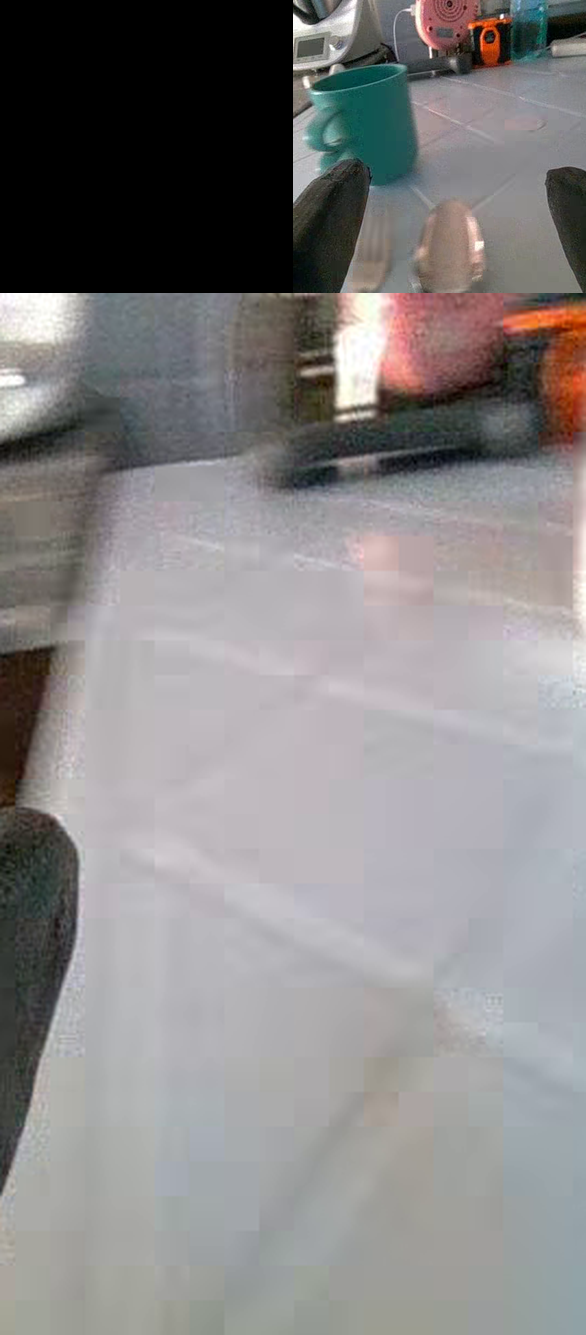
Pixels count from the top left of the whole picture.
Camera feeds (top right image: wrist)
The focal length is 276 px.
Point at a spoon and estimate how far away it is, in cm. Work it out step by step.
Location: (449, 254)
Edge pixels: (414, 253), (484, 270)
Span in pixels = sqrt((484 - 414)**2 + (270 - 253)**2) = 72 px
Real span ~ 4.4 cm
Distance from the camera = focal length * real span / span in pixels = 276 * 4.4 / 72 = 16.9 cm
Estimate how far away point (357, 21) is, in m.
0.754
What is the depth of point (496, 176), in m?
0.237
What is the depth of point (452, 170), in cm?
25.4
